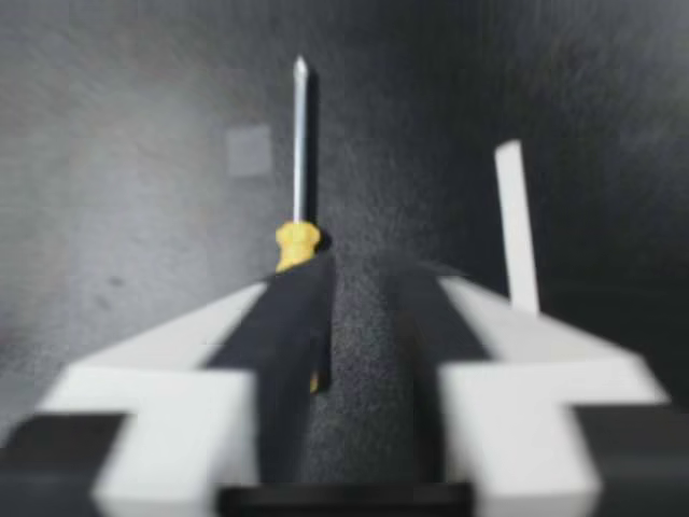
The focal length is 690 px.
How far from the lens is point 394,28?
292mm

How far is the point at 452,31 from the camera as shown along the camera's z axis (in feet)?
0.942

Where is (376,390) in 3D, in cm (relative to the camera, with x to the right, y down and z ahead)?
(1.4, 4.9, 27.6)

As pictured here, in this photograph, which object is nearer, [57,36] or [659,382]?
[659,382]

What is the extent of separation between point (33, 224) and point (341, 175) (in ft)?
0.459

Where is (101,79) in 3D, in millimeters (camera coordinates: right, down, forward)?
(-108, -85, 309)

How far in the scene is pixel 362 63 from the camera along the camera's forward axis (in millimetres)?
291

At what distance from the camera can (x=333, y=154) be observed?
287mm

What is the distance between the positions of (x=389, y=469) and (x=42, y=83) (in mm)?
230

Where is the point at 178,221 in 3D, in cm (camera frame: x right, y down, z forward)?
(-7.0, -2.0, 29.3)

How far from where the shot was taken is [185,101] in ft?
0.985

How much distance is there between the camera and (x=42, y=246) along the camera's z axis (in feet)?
0.996

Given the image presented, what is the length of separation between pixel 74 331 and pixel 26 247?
45 mm

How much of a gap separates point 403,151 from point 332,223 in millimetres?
42

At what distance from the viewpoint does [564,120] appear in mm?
275

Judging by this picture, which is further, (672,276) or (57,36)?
(57,36)

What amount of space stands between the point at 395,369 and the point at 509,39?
14.4 centimetres

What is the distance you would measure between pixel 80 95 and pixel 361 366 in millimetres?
175

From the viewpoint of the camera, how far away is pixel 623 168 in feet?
0.884

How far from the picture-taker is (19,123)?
31.2cm
